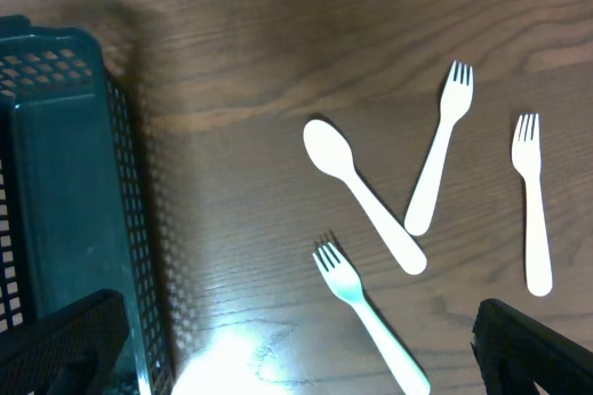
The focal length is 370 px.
Scanning the photo from the right edge inward, does the white spoon at [327, 145] show up earlier than the white fork at [456, 98]?
Answer:
no
To push the white fork at [456, 98] off the farther of the photo's left and right edges, which side of it do I poke, left or right?
Answer:
right
